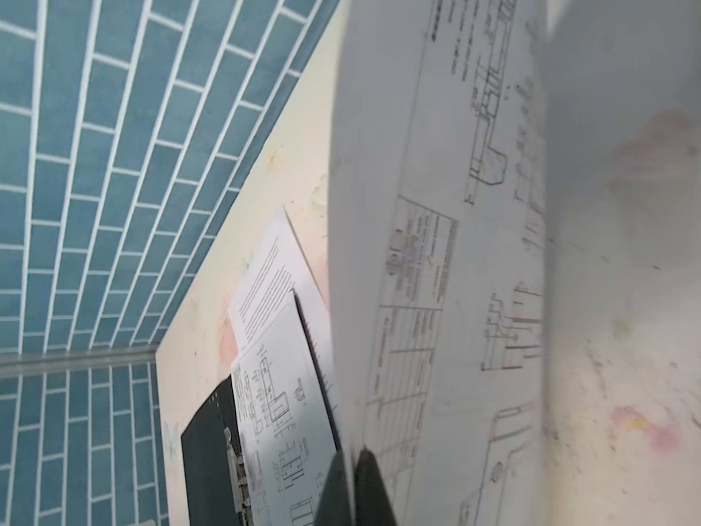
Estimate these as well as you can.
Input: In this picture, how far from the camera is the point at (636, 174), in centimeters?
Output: 20.4 centimeters.
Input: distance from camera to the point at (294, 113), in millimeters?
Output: 480 millimeters.
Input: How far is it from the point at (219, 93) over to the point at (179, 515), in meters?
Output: 0.712 meters.
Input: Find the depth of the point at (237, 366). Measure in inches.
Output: 22.2 inches.
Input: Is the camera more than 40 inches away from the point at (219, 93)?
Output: Nope.
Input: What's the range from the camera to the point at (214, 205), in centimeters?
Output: 65.8 centimeters.
